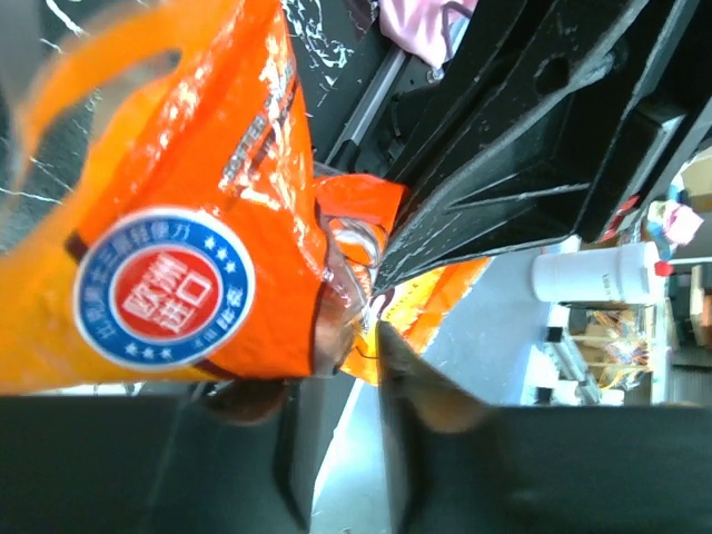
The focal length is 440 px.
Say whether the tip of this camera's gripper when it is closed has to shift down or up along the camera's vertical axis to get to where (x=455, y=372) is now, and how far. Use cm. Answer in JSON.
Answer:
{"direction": "down", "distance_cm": 9.8}

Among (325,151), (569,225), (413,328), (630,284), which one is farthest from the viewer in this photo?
(630,284)

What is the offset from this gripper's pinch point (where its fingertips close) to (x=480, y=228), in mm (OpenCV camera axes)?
(45, -34, 4)

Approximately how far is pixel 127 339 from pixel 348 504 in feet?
1.140

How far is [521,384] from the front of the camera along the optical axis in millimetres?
639

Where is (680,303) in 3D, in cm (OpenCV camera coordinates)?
(249.9, 24.8, 332.2)

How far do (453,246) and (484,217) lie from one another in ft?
0.048

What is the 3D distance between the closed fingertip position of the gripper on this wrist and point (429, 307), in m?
0.038

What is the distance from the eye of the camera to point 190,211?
74mm

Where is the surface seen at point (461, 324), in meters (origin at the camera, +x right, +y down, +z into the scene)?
(0.124, 0.064, 0.521)

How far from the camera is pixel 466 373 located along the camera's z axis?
525 millimetres

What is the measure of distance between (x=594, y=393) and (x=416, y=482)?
890 mm

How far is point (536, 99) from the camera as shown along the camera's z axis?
110 millimetres

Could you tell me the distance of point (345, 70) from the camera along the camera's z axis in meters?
0.415

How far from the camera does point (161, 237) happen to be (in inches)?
2.86

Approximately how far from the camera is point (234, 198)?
0.250 feet

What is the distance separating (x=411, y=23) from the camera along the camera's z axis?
457 millimetres

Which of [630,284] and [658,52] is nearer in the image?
[658,52]

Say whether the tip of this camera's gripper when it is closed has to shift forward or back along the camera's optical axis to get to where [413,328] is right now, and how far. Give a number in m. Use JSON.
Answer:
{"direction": "forward", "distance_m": 0.024}

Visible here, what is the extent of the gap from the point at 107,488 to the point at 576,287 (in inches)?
27.56

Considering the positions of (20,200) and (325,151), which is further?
(325,151)

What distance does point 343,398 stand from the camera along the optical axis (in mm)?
369

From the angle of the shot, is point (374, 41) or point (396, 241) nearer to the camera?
point (396, 241)

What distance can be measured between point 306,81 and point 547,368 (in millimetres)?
599

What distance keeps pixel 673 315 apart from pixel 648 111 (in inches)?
158.68

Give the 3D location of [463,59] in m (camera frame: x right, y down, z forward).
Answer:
(0.031, -0.063, 0.128)

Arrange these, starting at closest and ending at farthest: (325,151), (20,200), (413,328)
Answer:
(413,328), (20,200), (325,151)
